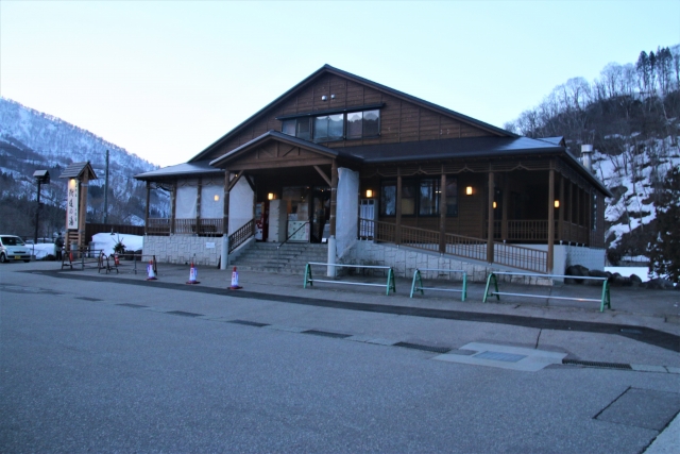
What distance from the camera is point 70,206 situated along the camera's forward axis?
1075 inches

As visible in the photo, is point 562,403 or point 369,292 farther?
point 369,292

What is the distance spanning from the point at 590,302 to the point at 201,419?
38.8 ft

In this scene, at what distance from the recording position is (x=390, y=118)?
898 inches

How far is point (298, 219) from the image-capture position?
24.2 metres

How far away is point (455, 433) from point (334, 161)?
15.2m

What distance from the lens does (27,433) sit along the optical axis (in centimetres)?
433

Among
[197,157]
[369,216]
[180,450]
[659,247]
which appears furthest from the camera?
[197,157]

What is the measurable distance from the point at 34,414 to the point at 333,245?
14.4 meters

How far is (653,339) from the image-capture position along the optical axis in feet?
31.0

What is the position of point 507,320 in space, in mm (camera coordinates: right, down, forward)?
(3623, 2024, 11203)

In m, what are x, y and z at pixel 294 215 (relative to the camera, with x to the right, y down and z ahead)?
(-2.12, -0.55, 24.31)

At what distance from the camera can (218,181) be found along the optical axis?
25297 mm

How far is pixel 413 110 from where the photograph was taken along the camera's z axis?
73.5ft

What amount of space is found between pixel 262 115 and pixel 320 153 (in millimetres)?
7976

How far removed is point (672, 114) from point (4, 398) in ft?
310

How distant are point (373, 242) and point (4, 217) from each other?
172ft

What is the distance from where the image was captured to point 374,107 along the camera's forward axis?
23047 mm

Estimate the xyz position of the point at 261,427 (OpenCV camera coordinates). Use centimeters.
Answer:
(-69, 178, 458)

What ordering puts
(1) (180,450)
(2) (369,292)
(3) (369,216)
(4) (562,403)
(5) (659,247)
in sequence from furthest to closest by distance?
(3) (369,216), (5) (659,247), (2) (369,292), (4) (562,403), (1) (180,450)

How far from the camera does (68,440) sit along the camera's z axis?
13.8ft

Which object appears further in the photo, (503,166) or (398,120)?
(398,120)

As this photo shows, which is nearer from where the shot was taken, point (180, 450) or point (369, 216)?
point (180, 450)
